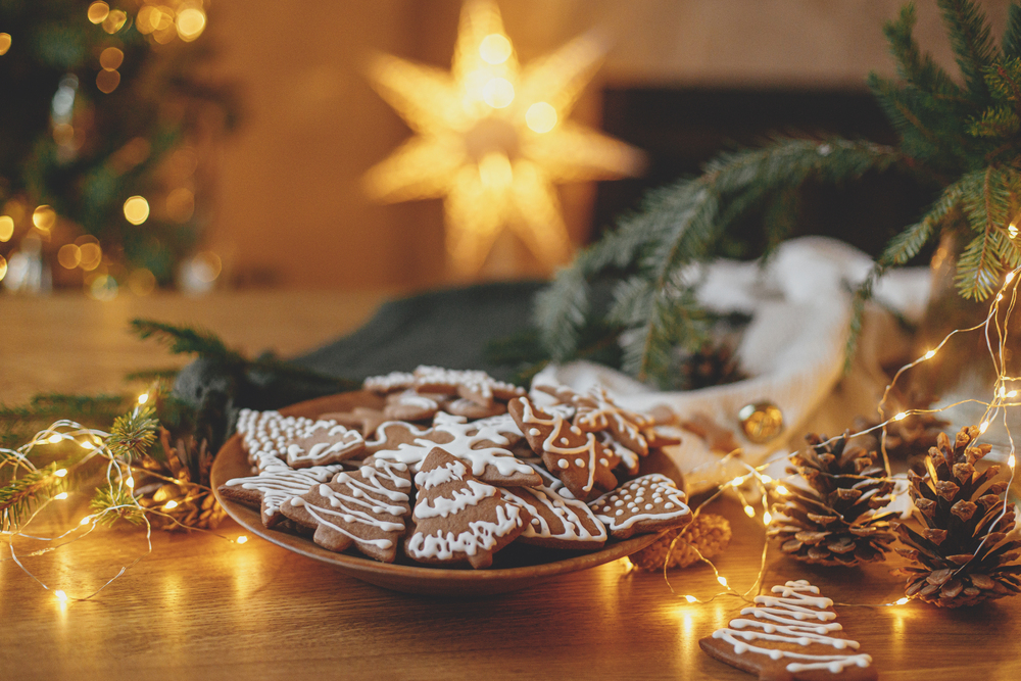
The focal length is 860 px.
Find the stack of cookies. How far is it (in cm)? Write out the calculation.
Position in the image: (456, 469)
Edge pixels: (228, 481), (681, 493)
Apparent size = sqrt((681 - 228)^2 + (493 - 481)^2) = 453 px
True size: about 24.3 cm
Distance from the camera = focal length * true size / apparent size = 860 * 24.3 / 453 = 46.1 cm
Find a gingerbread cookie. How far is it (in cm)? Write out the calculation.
Position in the image: (458, 444)
Edge pixels: (379, 432), (540, 479)
Apparent size = sqrt((540 - 379)^2 + (479 - 432)^2) = 168 px
True size: about 9.3 cm
Distance from the camera = focal length * true size / apparent size = 860 * 9.3 / 168 = 47.6 cm
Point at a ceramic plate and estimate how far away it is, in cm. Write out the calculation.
Position in the image: (412, 575)
Edge pixels: (212, 477), (629, 554)
Apparent size = sqrt((629 - 212)^2 + (554 - 477)^2) = 424 px
True size: about 20.4 cm
Distance from the camera = focal length * true size / apparent size = 860 * 20.4 / 424 = 41.4 cm
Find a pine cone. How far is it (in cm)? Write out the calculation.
Position in the image: (834, 505)
Edge pixels: (827, 565), (845, 431)
Apparent size = sqrt((845 - 827)^2 + (565 - 431)^2) = 135 px
True size: about 7.6 cm
Distance from the camera = focal length * true size / apparent size = 860 * 7.6 / 135 = 48.4 cm
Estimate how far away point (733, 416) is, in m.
0.627
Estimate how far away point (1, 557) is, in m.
0.494
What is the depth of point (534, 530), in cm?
41.9
